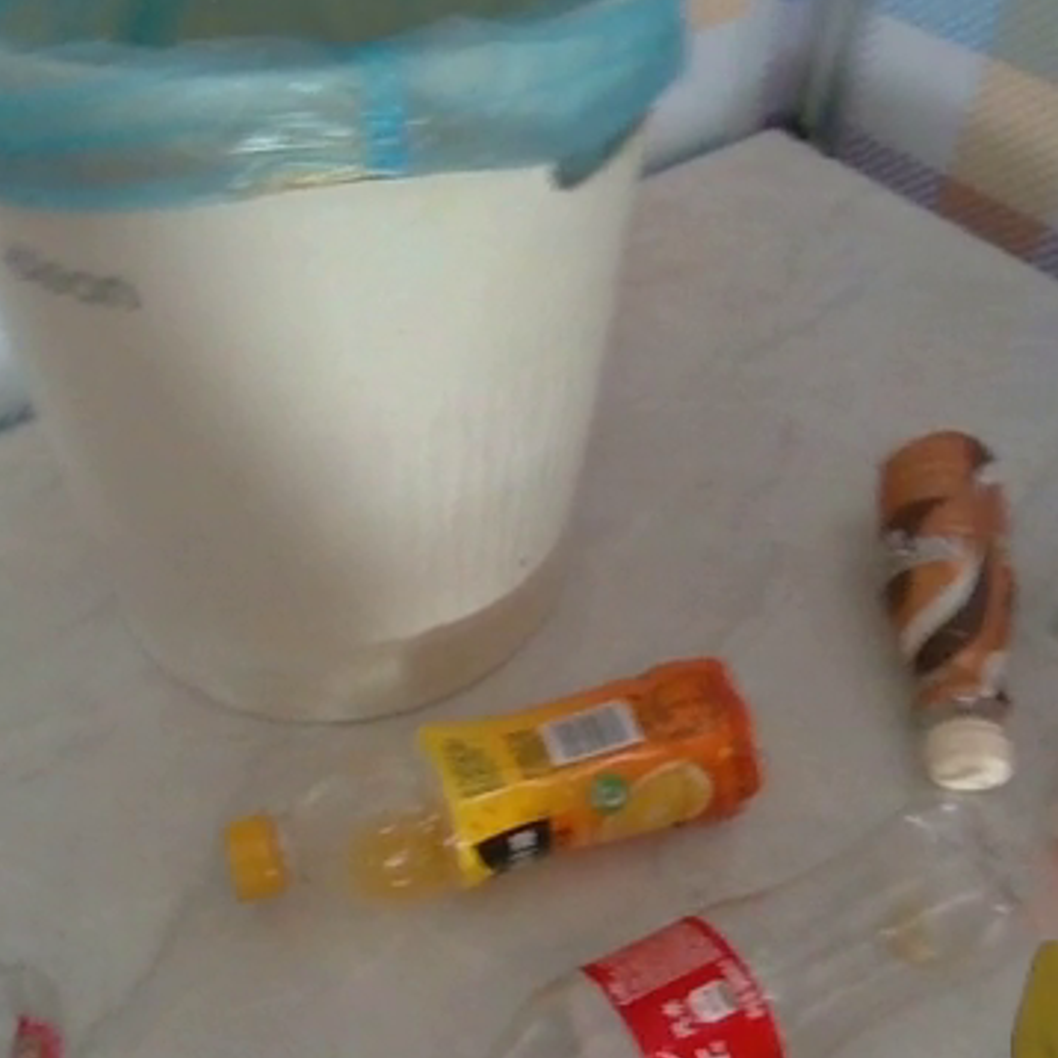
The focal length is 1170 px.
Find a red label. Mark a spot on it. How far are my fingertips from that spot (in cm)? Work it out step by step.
Where the fingertips would meet: at (436, 1004), depth ≈ 9.3 cm
Red label: at (695, 1012), depth ≈ 36.0 cm
Forward = object depth - fingertip depth = 36.0 - 9.3 = 26.7 cm
Right of the fingertips ≈ 8.3 cm
Down from the fingertips ≈ 10.4 cm
Distance = √(forward² + right² + down²) = √(26.7² + 8.3² + 10.4²) = 29.8 cm
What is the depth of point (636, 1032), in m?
0.356
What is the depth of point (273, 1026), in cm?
41.9
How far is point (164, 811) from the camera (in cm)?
48.1
